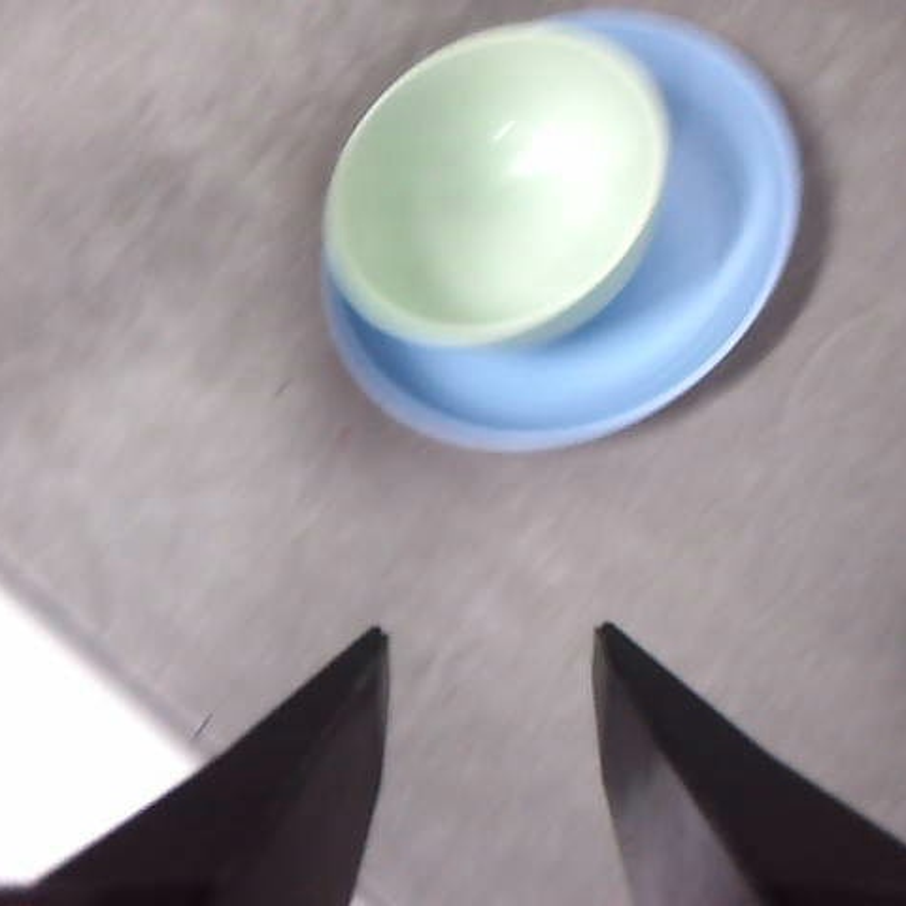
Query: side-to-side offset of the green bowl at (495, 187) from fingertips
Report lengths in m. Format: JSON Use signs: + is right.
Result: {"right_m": 0.004}
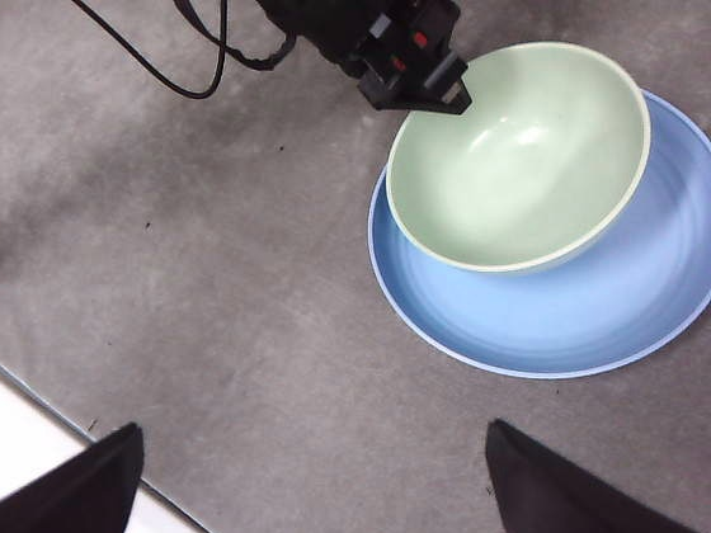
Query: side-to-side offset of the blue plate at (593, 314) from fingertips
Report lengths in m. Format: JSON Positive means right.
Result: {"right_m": 0.159}
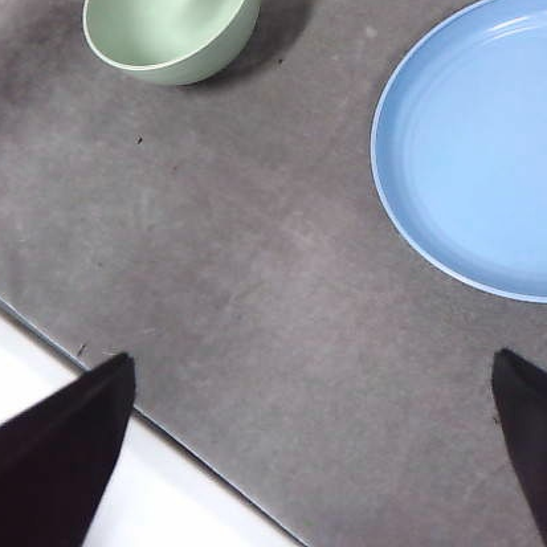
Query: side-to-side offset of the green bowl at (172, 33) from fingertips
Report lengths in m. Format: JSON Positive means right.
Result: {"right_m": -0.113}
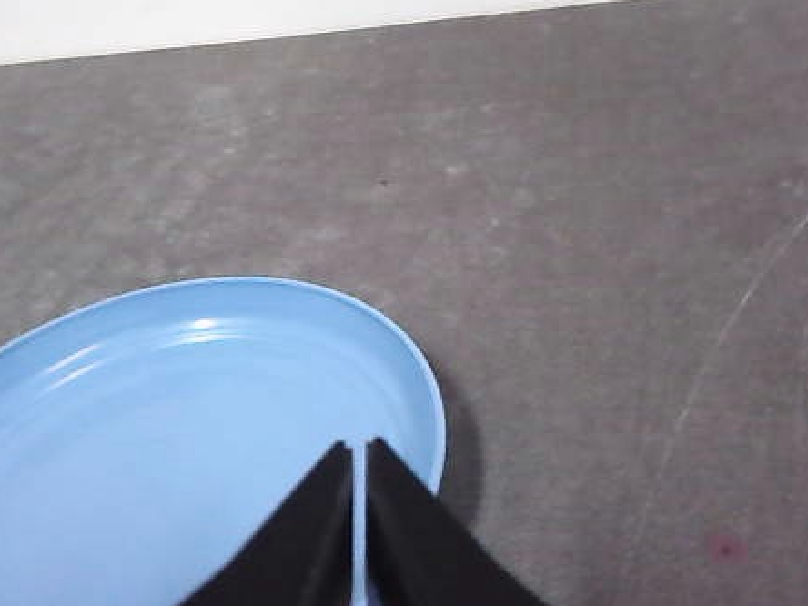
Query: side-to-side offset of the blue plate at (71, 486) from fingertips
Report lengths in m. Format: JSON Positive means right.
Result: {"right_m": -0.103}
